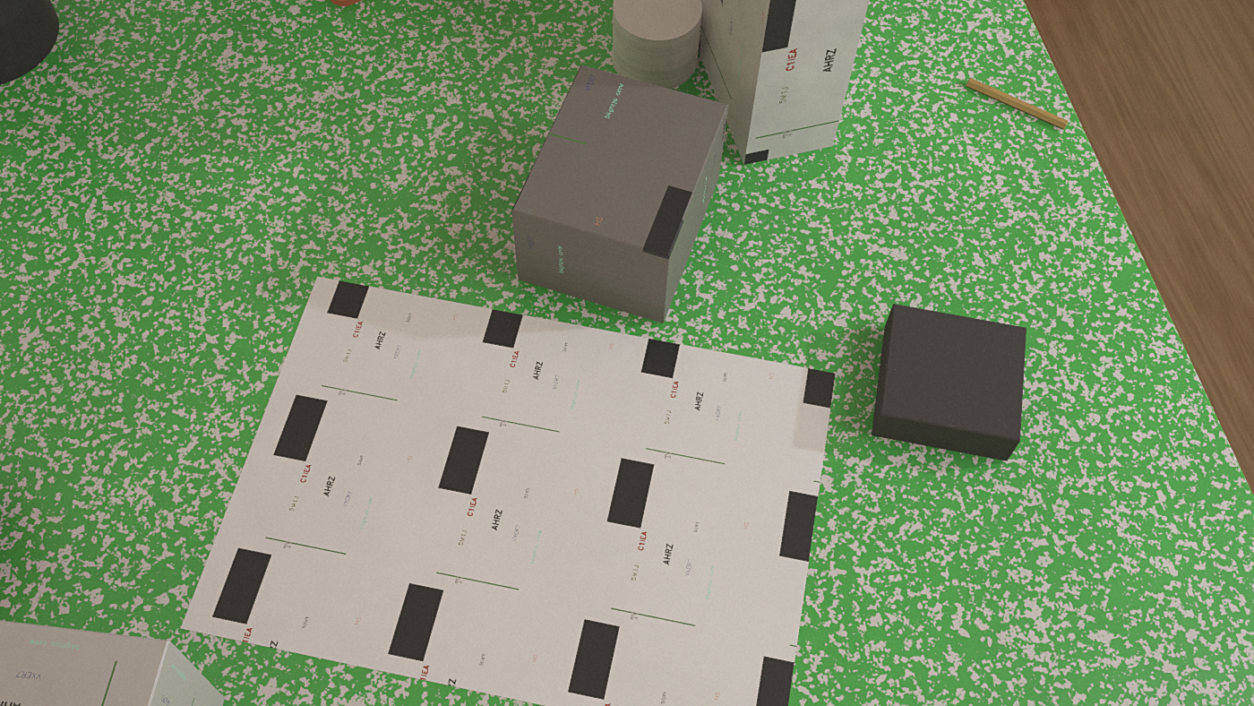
[request] What's the camera depth reading for point (537, 562)? Report lengths in mm.
[reply] 650 mm
[request] I want to know how far point (764, 317) is from the camera. Report lengths in mm.
[reply] 725 mm
[request] depth from camera for the box near (950, 383)
Report lengths in mm.
[reply] 677 mm
[request] Please estimate how far the box near (950, 383) lies from the cylinder near (657, 39). Report lengths in mm.
[reply] 269 mm
[request] Can you tell how far the cylinder near (657, 39) is from the camera? Report lengths in mm.
[reply] 767 mm
[request] How far away from the viewer does point (290, 637) sit? Report lengths in mm.
[reply] 628 mm
